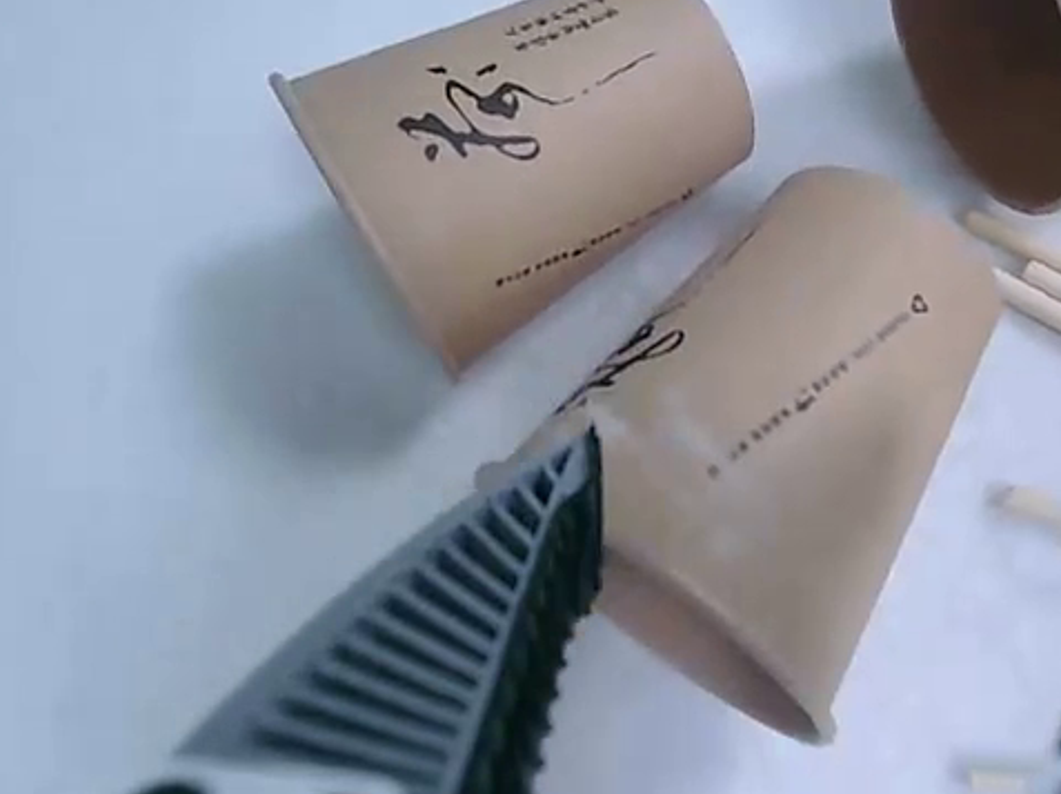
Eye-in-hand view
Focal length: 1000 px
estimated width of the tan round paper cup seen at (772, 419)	60 mm
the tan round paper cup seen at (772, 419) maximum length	98 mm
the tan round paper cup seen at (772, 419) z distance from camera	161 mm
